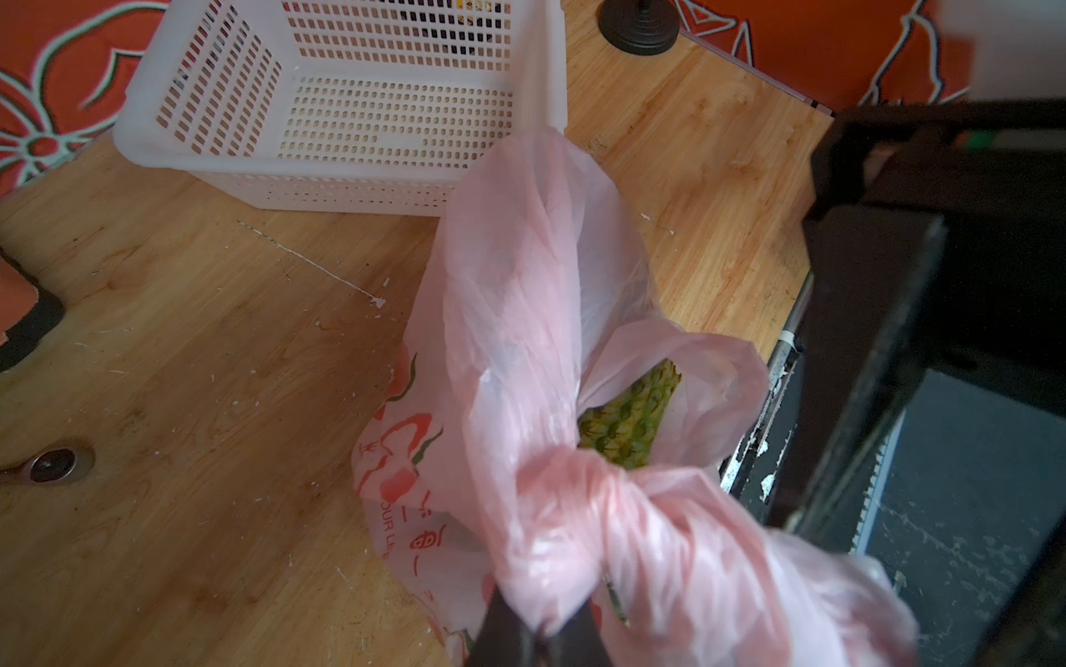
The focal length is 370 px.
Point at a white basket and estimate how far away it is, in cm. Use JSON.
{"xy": [342, 105], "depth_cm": 43.4}
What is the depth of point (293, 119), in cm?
42.2
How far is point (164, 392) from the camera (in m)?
0.320
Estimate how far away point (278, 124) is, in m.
0.415
